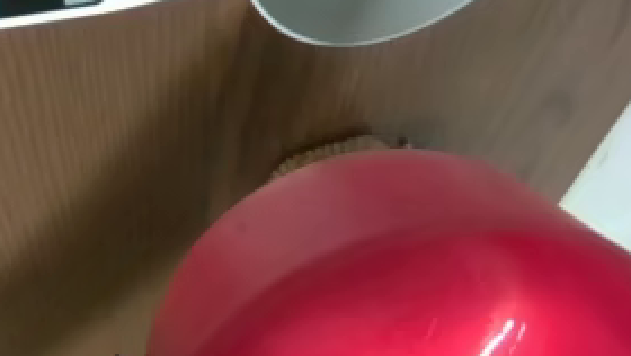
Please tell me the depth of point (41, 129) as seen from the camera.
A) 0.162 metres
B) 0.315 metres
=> B)
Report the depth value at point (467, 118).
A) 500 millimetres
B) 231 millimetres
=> A)
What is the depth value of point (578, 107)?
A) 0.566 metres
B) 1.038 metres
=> A)
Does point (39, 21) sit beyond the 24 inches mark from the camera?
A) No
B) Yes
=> A)
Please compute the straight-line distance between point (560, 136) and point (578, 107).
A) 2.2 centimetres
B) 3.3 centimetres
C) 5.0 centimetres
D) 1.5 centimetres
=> B)
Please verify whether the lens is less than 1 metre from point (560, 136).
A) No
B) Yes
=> B)
